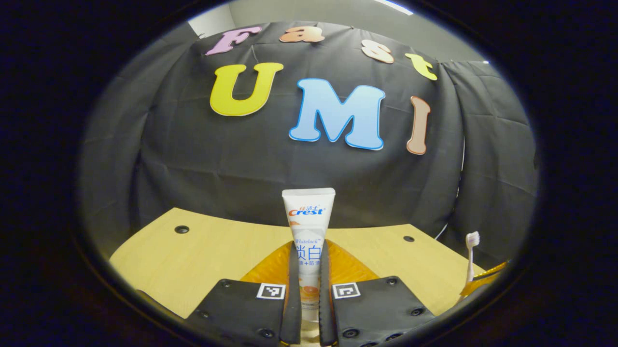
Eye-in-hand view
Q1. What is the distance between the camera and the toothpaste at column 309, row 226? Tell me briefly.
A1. The camera sees the toothpaste at column 309, row 226 at a depth of 10.7cm.

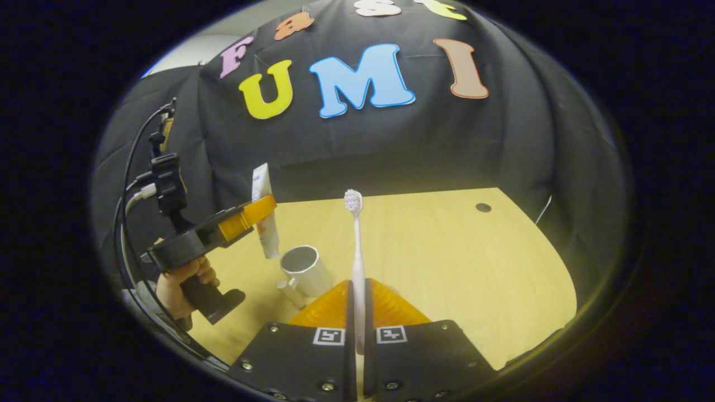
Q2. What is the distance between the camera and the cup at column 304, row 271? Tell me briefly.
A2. The camera sees the cup at column 304, row 271 at a depth of 27.7cm.

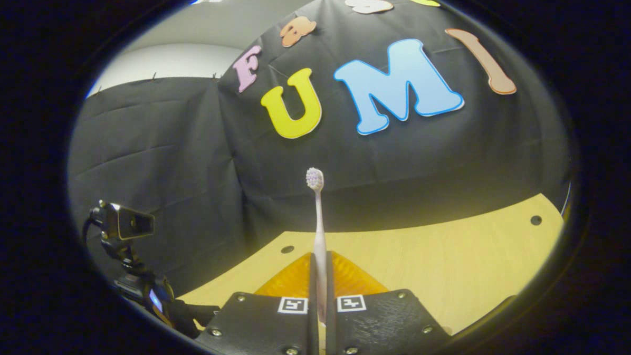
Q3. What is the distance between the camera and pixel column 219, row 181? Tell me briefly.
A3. The camera sees pixel column 219, row 181 at a depth of 92.8cm.

